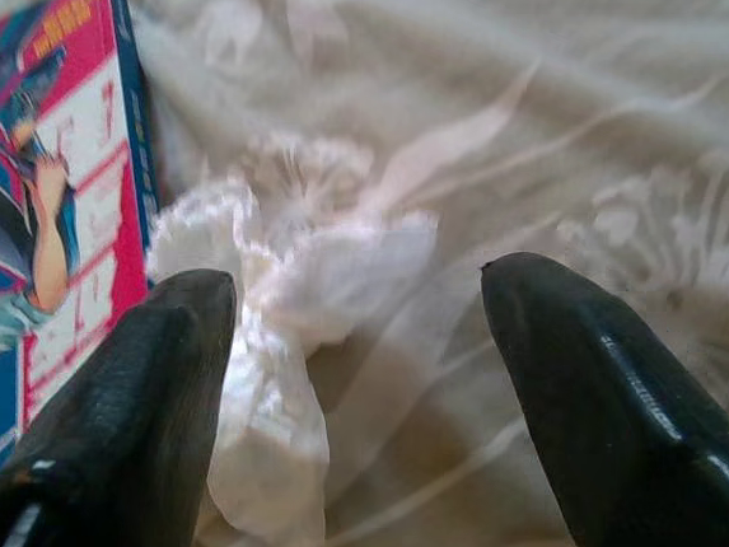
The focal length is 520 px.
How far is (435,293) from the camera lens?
14.0 centimetres

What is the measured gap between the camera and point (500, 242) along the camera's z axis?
0.140m

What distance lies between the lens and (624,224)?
134 mm

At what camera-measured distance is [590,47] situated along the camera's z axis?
154mm

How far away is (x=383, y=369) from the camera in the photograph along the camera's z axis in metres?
0.136

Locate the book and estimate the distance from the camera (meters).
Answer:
(43, 221), 0.176 meters

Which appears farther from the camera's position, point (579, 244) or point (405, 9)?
point (405, 9)

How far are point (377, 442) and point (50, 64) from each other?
0.640 feet

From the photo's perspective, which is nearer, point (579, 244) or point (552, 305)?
point (552, 305)

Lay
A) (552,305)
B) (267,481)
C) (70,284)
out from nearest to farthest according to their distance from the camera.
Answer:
1. (552,305)
2. (267,481)
3. (70,284)

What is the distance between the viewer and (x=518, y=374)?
0.091 m

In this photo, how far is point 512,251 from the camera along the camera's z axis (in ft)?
0.456

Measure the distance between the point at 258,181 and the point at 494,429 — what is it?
104 mm

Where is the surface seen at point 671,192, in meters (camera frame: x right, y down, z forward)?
(0.080, -0.021, 0.134)

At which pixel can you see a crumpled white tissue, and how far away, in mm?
[288,299], 134 mm

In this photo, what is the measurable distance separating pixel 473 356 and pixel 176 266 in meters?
0.089

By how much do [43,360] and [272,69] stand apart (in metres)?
0.123

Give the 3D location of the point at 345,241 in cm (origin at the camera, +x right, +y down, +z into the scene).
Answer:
(-0.6, -0.9, 14.7)

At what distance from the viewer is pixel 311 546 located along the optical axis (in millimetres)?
126
